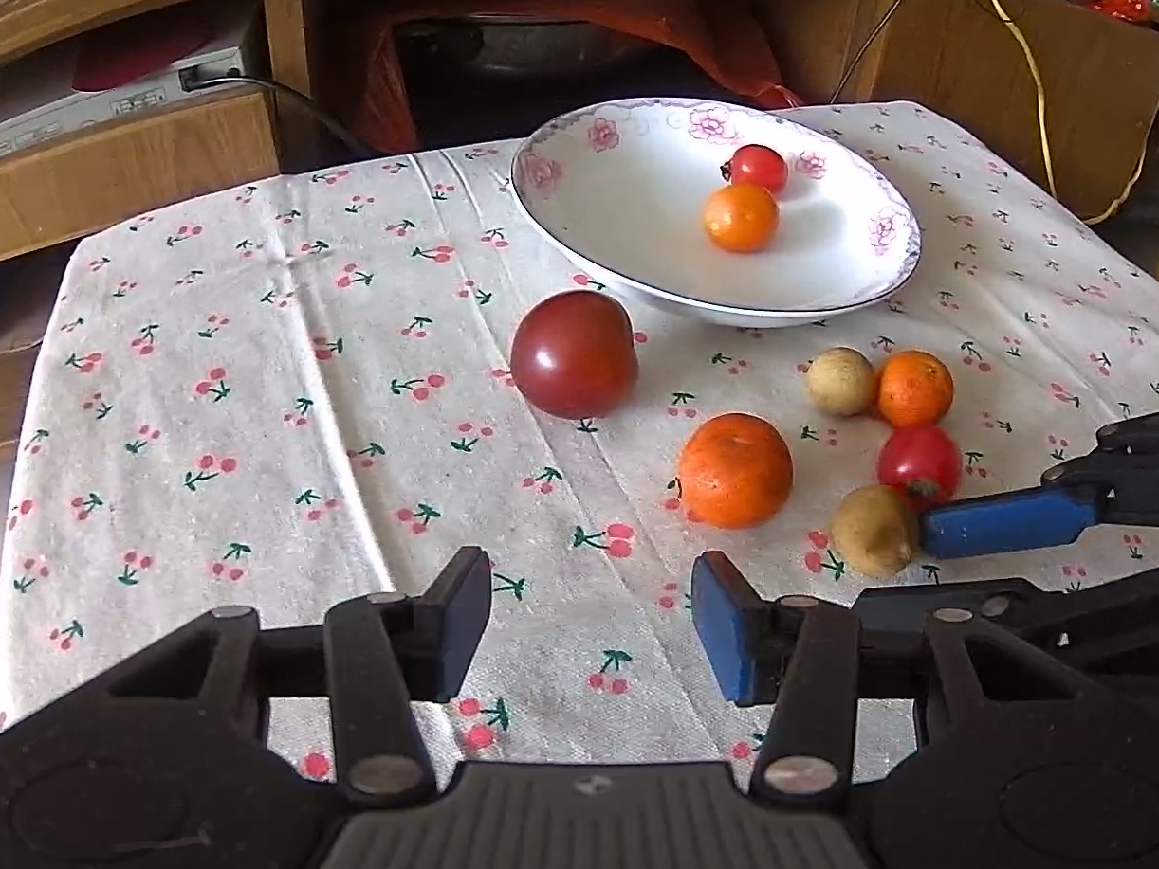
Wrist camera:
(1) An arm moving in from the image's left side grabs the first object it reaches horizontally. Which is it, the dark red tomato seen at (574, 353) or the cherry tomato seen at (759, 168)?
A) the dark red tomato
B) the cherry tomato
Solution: A
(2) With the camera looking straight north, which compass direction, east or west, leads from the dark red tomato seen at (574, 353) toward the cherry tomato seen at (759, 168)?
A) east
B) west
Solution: A
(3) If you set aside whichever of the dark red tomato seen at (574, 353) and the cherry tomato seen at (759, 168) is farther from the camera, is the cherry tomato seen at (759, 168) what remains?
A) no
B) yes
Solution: A
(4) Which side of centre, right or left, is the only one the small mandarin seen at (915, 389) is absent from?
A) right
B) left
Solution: B
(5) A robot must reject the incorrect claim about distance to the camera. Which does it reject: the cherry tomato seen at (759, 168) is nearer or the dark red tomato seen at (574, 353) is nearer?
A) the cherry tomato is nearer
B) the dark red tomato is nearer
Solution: A
